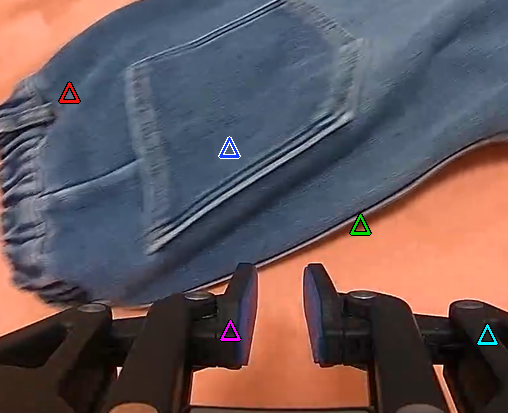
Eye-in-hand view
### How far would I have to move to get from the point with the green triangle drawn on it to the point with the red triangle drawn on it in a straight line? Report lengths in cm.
19.3 centimeters

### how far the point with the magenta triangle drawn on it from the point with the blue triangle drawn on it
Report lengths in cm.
15.1 centimeters

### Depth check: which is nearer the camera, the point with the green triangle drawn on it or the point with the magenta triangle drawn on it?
the point with the magenta triangle drawn on it

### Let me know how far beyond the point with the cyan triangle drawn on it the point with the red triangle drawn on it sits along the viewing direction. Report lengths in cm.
20.0 centimeters

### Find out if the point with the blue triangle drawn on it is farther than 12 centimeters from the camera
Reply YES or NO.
YES

